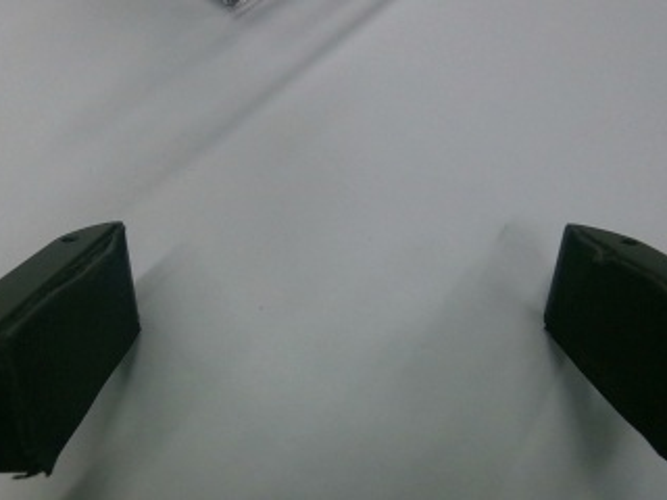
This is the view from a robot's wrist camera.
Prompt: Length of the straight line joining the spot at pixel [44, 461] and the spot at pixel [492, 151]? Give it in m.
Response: 0.116 metres

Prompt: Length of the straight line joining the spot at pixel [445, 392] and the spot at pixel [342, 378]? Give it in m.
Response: 0.022 metres

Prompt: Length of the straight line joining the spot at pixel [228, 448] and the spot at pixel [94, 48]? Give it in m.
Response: 0.117 metres

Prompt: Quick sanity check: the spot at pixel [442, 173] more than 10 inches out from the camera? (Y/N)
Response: N

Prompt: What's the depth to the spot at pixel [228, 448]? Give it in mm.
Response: 89 millimetres

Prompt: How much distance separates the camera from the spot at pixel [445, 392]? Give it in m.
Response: 0.096 metres

